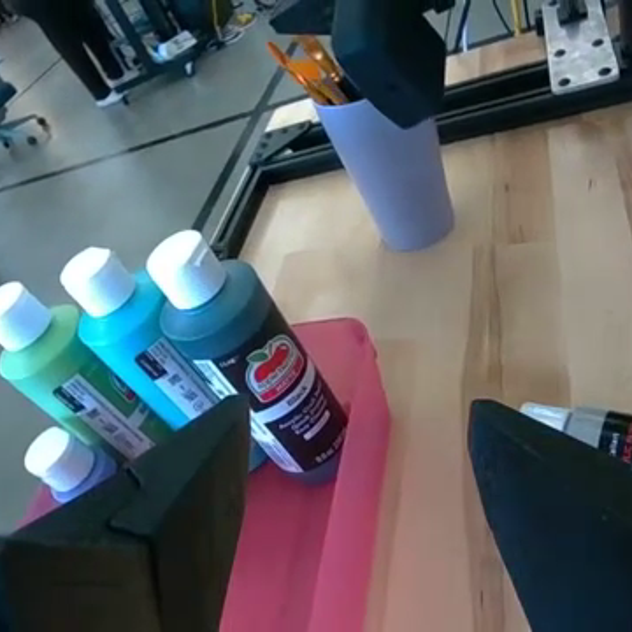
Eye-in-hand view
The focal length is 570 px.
Prompt: Looking at this image, which object is farther from the gripper's fingertips: the turquoise bottle near [118, 297] or the dark teal bottle near [223, 323]?
Response: The turquoise bottle

Prompt: Picture the gripper moving 71 mm forward the way it points: would its fingertips end up short of the light green bottle near [51, 367]? (yes/no)
Response: Yes

Prompt: Would the gripper's fingertips pass the smaller white cap near [185, 265] on a forward move of 200 mm? (yes/no)
Response: Yes

